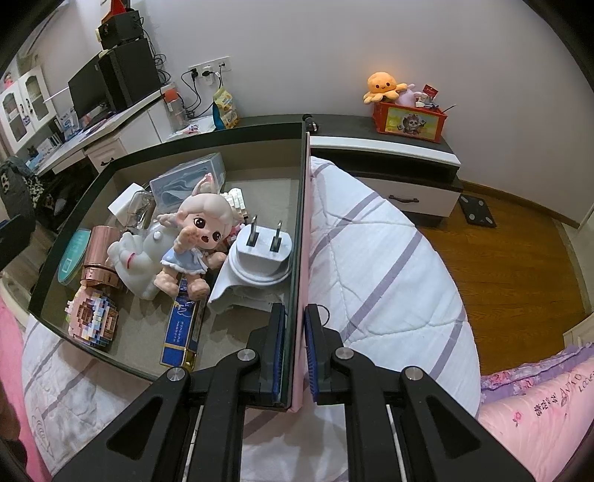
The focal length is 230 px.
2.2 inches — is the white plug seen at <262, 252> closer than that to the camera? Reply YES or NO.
NO
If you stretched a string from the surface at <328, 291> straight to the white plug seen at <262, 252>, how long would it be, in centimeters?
~6.6 centimeters
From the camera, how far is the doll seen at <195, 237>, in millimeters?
~132 millimeters
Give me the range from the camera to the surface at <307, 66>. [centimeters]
~84.8 centimeters
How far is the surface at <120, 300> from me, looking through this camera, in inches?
~6.6 inches
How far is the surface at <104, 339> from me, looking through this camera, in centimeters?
~13.5 centimeters
